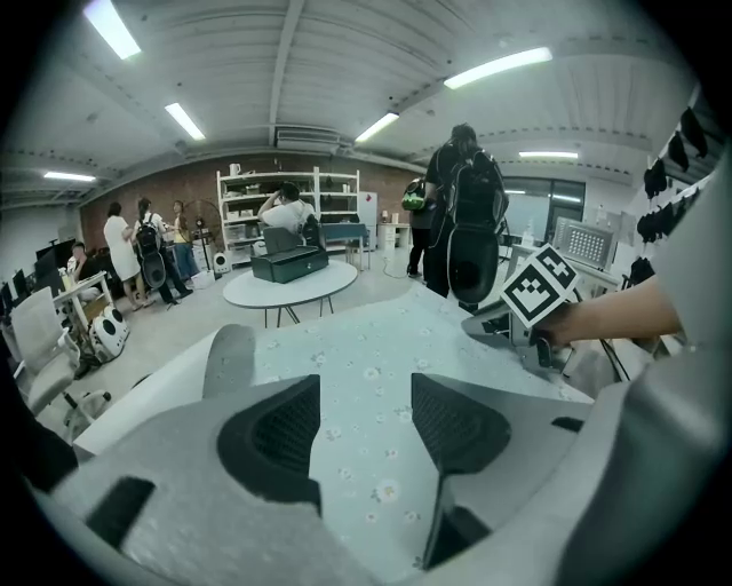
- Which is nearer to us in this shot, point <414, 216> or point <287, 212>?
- point <287, 212>
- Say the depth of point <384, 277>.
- approx. 2.69 m
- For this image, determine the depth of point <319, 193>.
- approx. 3.37 m
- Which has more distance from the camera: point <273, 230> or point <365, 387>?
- point <273, 230>
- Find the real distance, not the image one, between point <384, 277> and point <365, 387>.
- approx. 2.52 m
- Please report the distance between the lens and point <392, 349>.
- approx. 0.28 m
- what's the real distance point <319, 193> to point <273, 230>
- approx. 2.43 m
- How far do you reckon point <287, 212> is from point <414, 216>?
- approx. 1.56 m
